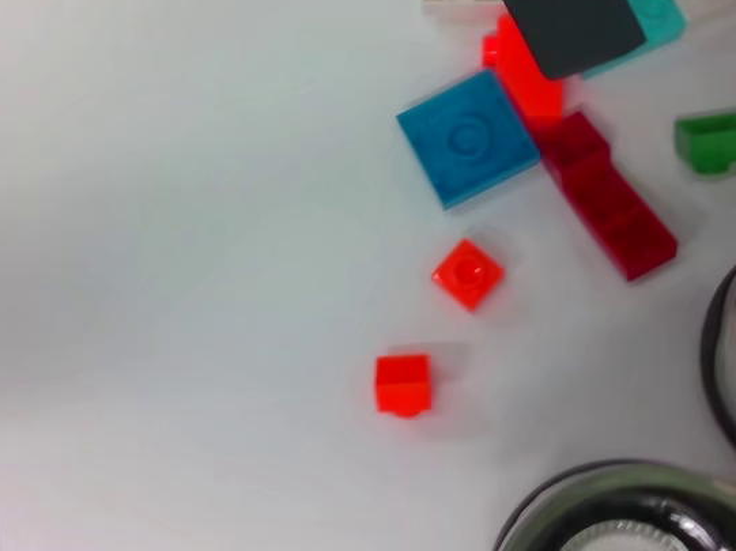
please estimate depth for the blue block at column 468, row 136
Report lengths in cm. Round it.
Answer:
25
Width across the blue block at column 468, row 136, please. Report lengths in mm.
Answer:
32
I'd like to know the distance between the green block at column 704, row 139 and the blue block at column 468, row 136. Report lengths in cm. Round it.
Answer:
6
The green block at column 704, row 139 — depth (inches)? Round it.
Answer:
9
